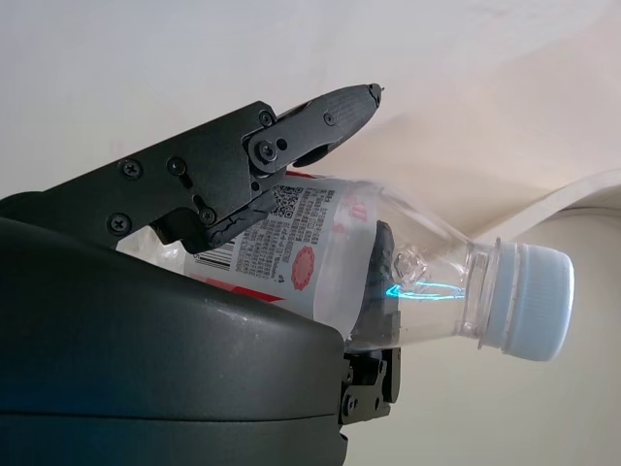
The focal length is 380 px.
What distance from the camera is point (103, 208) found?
0.070 meters

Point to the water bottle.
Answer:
(388, 267)
